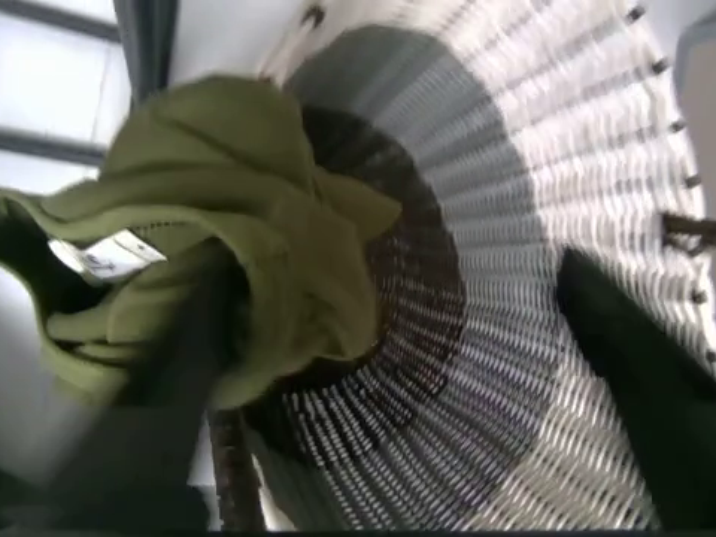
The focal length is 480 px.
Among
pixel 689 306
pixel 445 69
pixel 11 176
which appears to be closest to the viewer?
pixel 689 306

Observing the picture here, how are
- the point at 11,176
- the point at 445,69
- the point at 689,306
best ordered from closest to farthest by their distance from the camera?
the point at 689,306 → the point at 445,69 → the point at 11,176

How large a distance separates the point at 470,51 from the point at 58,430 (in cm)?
63.0

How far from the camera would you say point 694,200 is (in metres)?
0.312

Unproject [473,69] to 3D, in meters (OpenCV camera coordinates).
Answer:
(0.099, -0.172, 0.415)

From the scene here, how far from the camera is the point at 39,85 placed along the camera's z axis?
0.551 metres

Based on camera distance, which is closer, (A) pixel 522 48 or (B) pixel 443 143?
(A) pixel 522 48

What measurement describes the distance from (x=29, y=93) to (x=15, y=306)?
0.247 meters

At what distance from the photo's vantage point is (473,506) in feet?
1.523

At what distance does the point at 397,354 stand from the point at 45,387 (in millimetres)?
432

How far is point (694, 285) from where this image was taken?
0.323 metres

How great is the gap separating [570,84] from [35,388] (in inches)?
25.87

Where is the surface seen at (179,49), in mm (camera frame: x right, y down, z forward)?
(-222, -272, 599)

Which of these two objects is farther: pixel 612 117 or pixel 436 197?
pixel 436 197

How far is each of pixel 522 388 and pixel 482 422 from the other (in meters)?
0.060

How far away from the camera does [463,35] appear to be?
39.1 centimetres

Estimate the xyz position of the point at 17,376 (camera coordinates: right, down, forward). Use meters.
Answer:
(-0.407, 0.129, 0.573)

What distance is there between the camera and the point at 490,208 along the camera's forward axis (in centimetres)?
50.6

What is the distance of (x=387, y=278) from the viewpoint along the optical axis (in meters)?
0.629

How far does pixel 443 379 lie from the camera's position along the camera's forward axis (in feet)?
1.968

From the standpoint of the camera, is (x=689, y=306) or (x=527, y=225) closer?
(x=689, y=306)

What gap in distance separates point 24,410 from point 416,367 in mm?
480

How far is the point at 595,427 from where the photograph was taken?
413 mm
